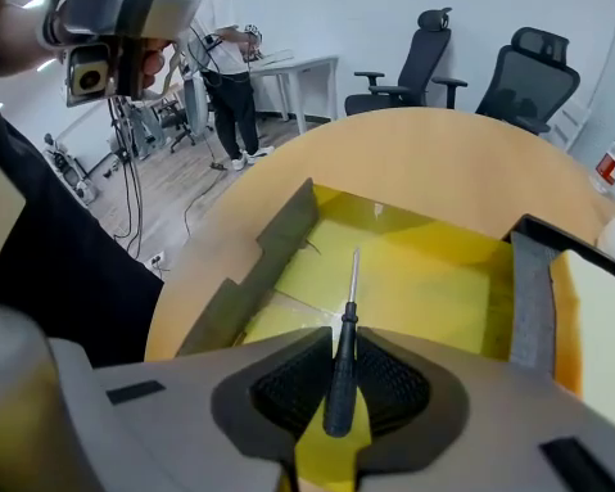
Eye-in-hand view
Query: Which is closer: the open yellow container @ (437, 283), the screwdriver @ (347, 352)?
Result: screwdriver
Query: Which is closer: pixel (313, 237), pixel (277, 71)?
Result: pixel (313, 237)
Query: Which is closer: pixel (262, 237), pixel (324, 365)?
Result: pixel (324, 365)
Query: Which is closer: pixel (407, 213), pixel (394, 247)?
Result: pixel (407, 213)
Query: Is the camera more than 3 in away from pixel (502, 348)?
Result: Yes
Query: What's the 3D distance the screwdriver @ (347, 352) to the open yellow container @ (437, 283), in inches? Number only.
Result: 4.3
